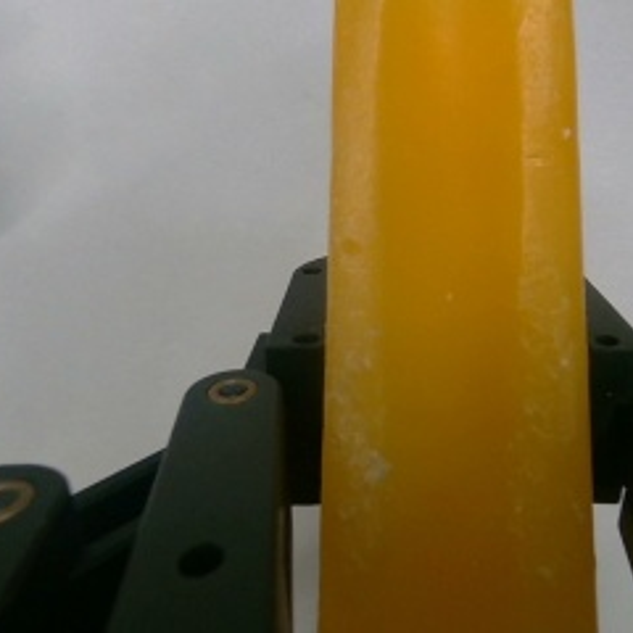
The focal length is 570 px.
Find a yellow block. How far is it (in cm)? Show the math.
Pixel: (454, 468)
Edges: (328, 316), (581, 316)
Size in the image = 581 − 328 = 253 px
Physical size ≈ 3.3 cm
Depth = focal length × physical size / size in the image = 570 × 3.3 / 253 = 7.4 cm
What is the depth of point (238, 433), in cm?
6.8
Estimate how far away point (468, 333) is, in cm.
7.2
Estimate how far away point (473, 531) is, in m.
0.069
